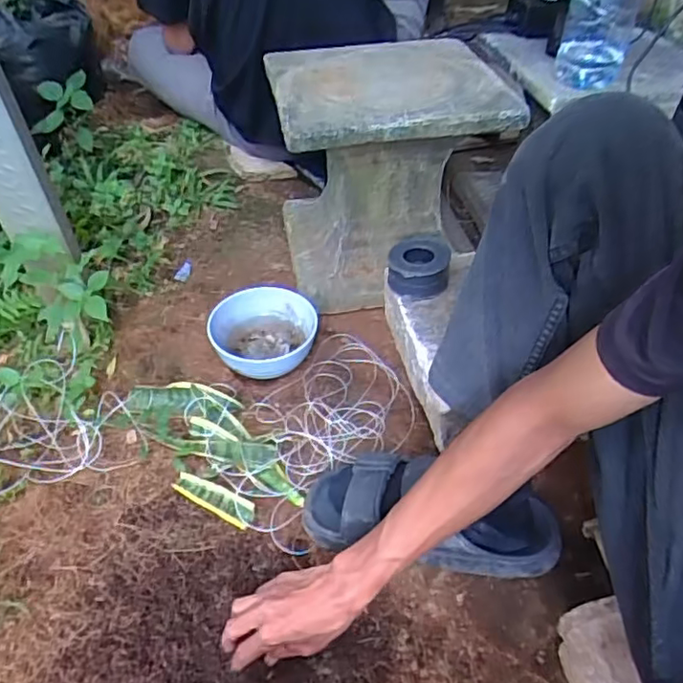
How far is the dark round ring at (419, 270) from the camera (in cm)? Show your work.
Edges: (419, 235), (419, 299)
True size ≈ 8.6 cm
Size in pixels = 299 − 235 = 64 px
Focal length ≈ 610 px
Depth = focal length × true size / size in pixels = 610 × 8.6 / 64 = 82.0 cm
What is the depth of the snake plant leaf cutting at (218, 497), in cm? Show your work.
Edges: (177, 478), (253, 520)
True size ≈ 10.1 cm
Size in pixels = √((253 − 177)² + (520 − 478)²) = 87 px
Depth = focal length × true size / size in pixels = 610 × 10.1 / 87 = 70.8 cm
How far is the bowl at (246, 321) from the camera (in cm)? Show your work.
Edges: (205, 328), (318, 328)
True size ≈ 15.7 cm
Size in pixels = 318 − 205 = 113 px
Depth = focal length × true size / size in pixels = 610 × 15.7 / 113 = 84.8 cm
